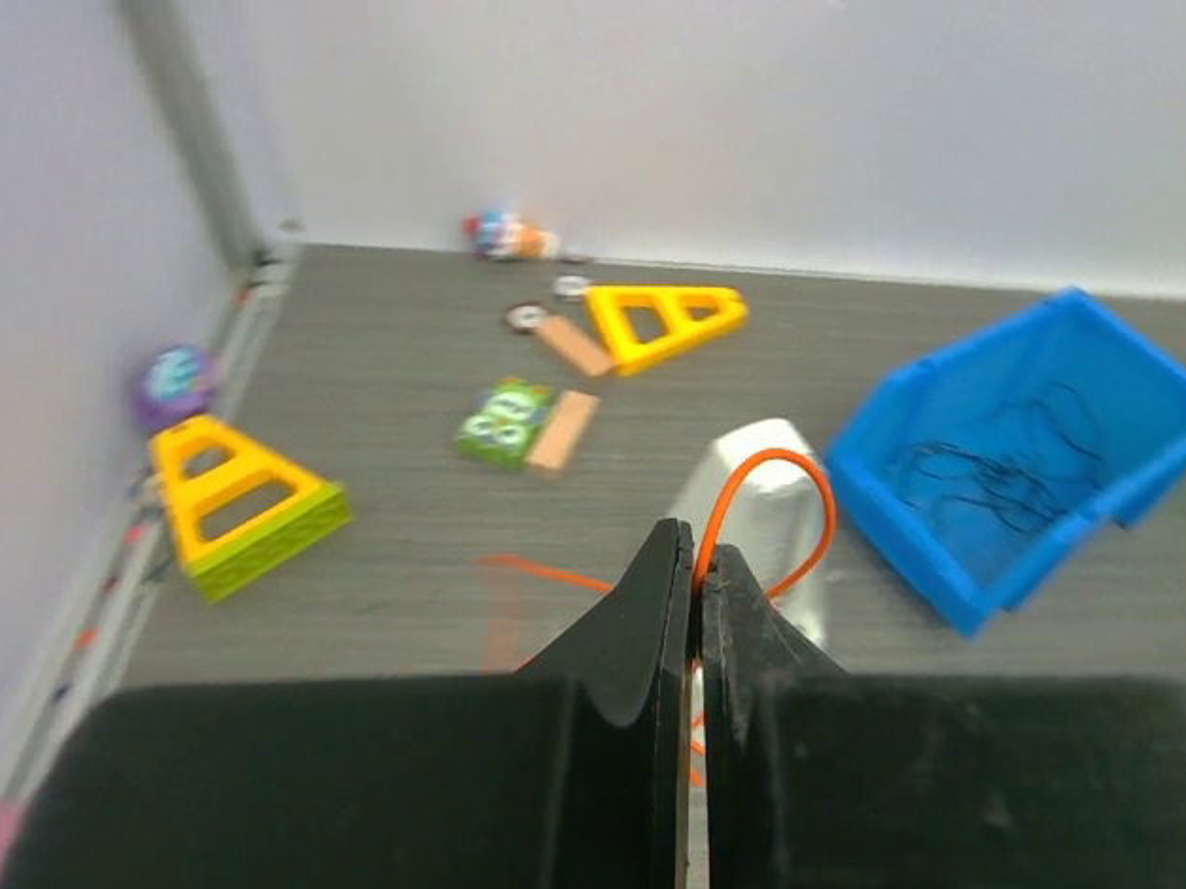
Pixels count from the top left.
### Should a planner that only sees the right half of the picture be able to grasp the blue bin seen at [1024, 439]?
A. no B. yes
B

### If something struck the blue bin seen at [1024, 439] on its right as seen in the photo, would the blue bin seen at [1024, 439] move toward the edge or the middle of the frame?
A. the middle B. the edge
A

